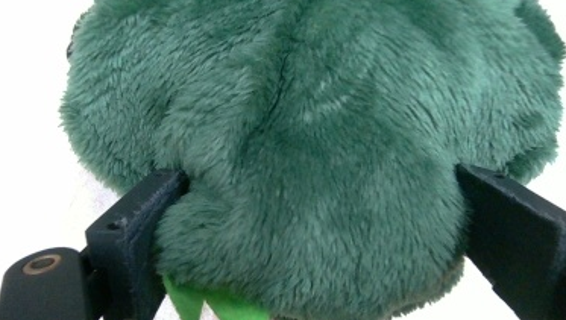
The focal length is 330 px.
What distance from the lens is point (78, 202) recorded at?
0.445 ft

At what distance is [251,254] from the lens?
7.6 centimetres

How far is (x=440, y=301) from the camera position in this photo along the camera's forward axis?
0.429ft

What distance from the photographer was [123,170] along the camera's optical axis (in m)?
0.095

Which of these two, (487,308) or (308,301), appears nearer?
(308,301)

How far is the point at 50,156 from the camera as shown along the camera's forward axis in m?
0.139

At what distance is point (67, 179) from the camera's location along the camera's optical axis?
0.449 feet

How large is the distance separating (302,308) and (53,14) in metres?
0.163

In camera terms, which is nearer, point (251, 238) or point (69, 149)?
point (251, 238)

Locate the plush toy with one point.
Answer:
(313, 147)

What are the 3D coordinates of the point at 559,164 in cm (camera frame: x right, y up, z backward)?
(12.1, -0.2, -13.9)

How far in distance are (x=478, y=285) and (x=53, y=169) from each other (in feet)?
0.594

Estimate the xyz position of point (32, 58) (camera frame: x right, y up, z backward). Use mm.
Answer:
(-109, 44, -146)

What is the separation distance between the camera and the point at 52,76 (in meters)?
0.144

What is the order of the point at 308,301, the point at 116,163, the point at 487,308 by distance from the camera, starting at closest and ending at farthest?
the point at 308,301, the point at 116,163, the point at 487,308

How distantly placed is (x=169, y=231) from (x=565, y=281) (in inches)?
3.31

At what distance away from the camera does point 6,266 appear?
0.132 meters
